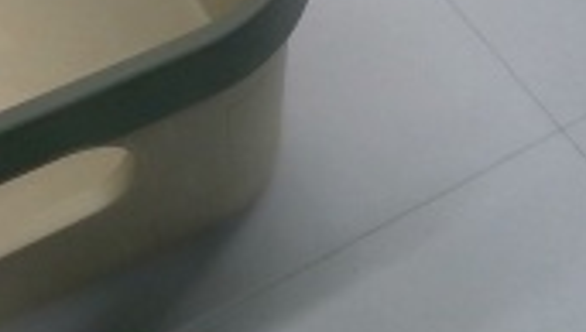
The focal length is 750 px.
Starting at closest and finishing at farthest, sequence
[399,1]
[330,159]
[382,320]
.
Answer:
[382,320] < [330,159] < [399,1]

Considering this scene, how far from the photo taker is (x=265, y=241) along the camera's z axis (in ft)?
0.681

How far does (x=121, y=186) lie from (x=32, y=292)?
0.046 metres

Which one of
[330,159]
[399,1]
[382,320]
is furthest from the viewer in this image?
[399,1]

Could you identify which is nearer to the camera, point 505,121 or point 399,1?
point 505,121

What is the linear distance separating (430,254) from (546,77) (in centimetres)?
7.3

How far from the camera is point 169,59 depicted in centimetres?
13.0

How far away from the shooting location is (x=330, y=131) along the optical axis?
225 millimetres

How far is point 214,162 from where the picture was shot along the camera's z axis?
6.90 inches

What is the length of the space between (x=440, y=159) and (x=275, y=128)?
5.3cm

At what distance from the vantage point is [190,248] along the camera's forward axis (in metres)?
0.206

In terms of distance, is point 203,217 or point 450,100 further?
point 450,100

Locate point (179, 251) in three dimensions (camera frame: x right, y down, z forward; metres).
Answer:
(-0.031, 0.024, 0.205)

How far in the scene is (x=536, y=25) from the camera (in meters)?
0.244

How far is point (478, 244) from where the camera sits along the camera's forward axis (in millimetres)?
206

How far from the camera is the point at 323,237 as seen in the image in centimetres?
20.8

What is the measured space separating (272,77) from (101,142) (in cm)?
4.6

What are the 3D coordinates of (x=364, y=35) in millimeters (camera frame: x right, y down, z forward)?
(23, -42, 243)

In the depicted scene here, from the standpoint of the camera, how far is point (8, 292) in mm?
177

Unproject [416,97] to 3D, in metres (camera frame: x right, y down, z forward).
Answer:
(0.038, -0.021, 0.231)

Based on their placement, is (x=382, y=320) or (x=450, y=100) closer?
(x=382, y=320)

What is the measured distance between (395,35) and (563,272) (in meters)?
0.091

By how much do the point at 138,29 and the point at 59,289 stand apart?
92 millimetres
